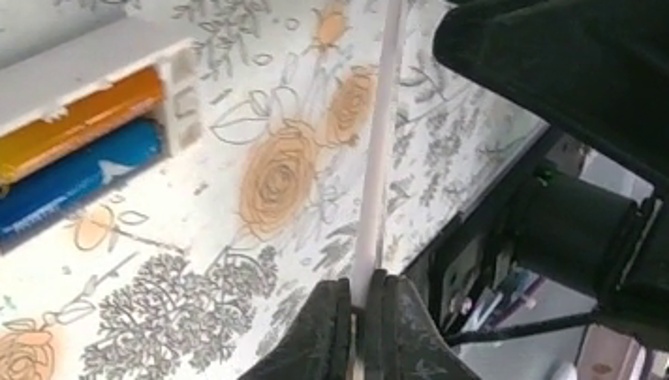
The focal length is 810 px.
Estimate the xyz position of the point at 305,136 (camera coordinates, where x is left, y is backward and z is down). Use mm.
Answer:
(10, -280, -18)

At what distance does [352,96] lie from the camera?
0.295 m

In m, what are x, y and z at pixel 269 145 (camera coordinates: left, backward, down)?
(0.021, -0.263, -0.014)

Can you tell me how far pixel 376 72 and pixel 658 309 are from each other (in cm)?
21.2

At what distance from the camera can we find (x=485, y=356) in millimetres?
562

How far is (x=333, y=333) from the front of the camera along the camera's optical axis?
0.109m

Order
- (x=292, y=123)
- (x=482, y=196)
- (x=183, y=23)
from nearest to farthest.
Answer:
(x=183, y=23) < (x=292, y=123) < (x=482, y=196)

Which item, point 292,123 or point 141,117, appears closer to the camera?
point 141,117

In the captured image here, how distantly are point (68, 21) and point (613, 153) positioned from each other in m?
0.129

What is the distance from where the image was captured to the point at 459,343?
0.467m

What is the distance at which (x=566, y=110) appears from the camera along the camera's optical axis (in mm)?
187

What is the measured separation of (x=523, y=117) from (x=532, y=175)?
36mm

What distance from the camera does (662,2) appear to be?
6.88 inches

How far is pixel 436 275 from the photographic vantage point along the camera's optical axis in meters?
0.414

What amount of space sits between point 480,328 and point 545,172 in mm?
105

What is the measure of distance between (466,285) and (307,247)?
0.534 feet

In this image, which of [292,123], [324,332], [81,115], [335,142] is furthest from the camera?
[335,142]

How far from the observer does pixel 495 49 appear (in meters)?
0.184

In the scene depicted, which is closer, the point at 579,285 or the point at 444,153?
the point at 444,153

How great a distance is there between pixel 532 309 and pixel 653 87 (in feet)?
1.453

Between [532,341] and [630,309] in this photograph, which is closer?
[630,309]

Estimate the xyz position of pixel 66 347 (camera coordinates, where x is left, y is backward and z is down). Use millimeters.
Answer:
(72, -221, 42)

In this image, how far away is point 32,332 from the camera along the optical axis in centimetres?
20.9
